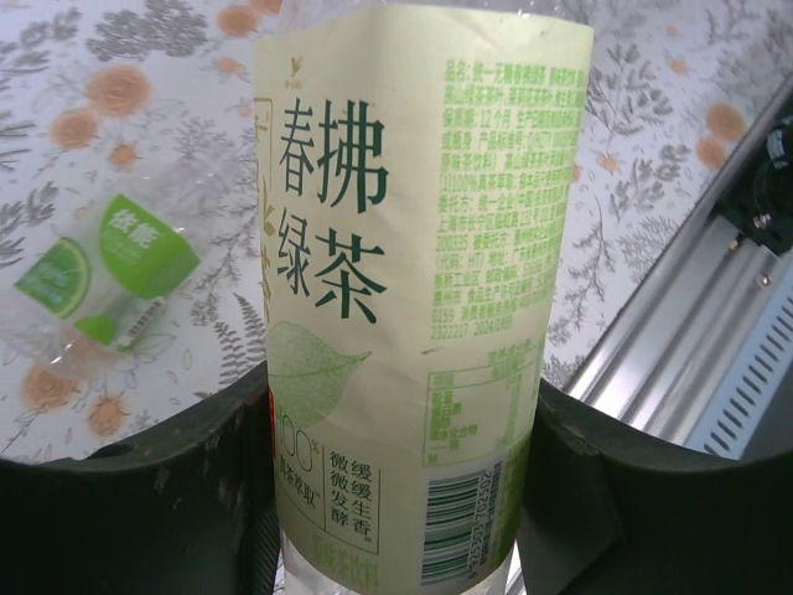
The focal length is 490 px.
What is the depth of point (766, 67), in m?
0.465
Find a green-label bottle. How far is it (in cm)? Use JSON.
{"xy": [123, 267], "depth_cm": 25.9}
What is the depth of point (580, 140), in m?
0.403
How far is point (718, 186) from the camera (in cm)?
41.6
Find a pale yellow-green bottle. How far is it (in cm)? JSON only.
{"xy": [421, 285], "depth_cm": 7.1}
